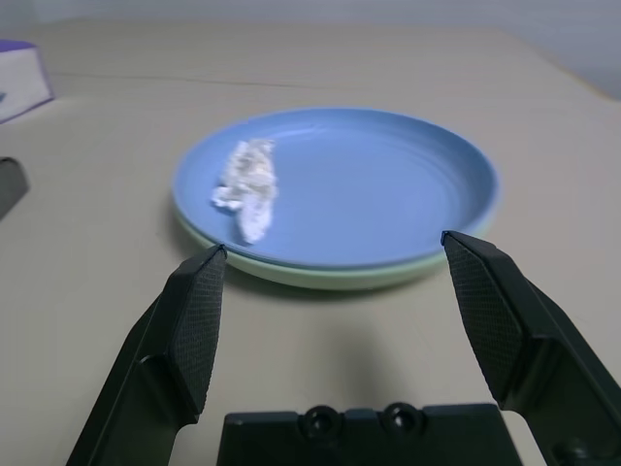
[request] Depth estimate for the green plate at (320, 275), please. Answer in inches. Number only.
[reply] 6.7
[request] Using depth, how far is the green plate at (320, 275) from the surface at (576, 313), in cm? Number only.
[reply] 12.6
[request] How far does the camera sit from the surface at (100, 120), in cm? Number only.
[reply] 36.9
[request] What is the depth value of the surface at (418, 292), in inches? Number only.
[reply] 7.6
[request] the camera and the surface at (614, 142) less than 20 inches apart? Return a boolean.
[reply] true
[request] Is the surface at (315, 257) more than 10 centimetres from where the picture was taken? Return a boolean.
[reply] true
